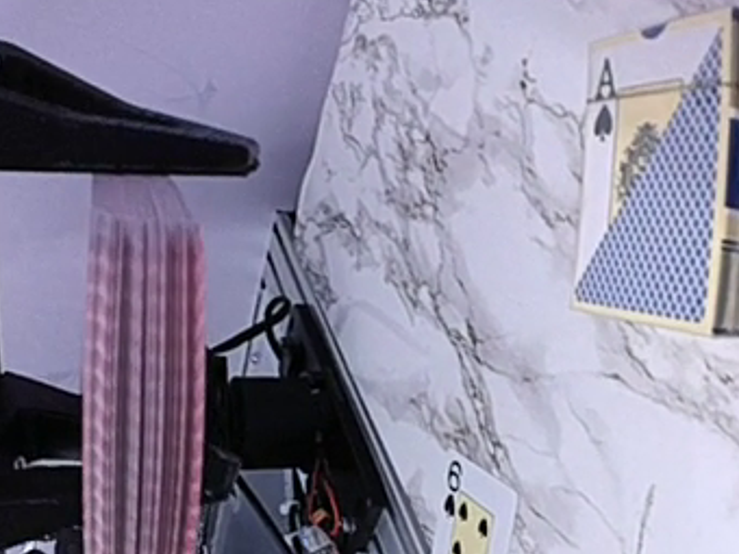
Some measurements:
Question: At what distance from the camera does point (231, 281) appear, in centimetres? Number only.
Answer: 68.8

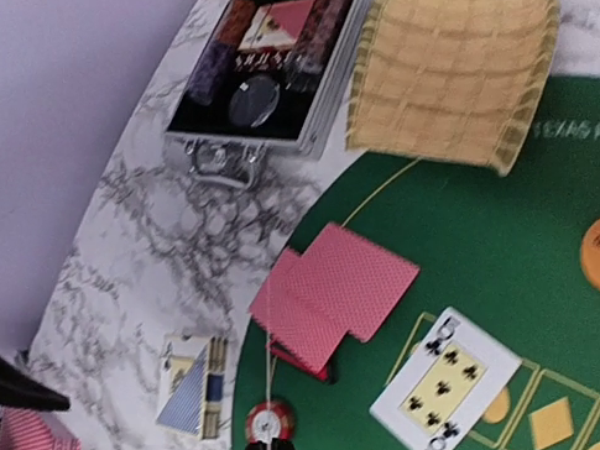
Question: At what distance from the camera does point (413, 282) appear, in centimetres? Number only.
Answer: 28.8

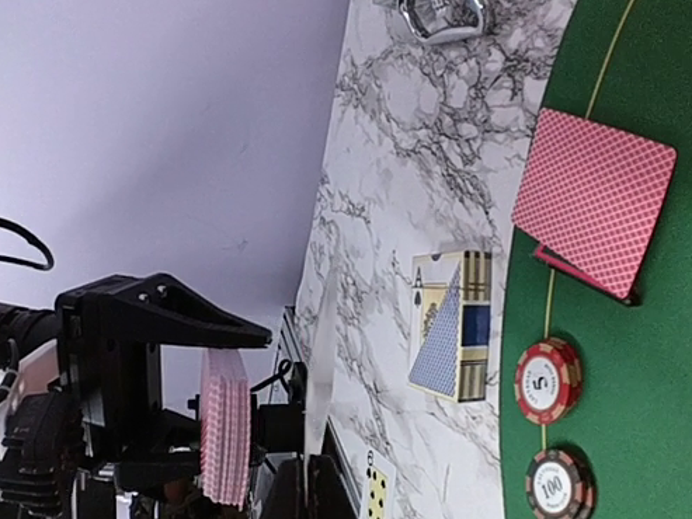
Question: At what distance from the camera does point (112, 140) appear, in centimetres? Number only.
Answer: 56.4

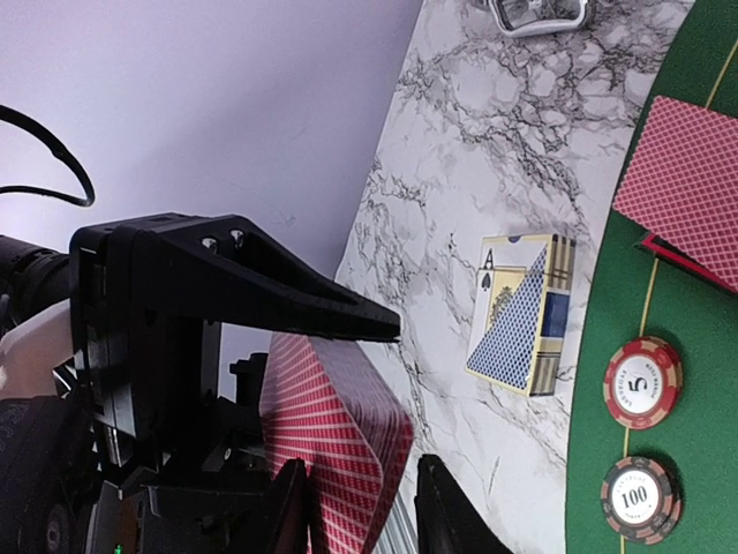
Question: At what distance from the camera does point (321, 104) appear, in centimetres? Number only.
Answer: 52.2

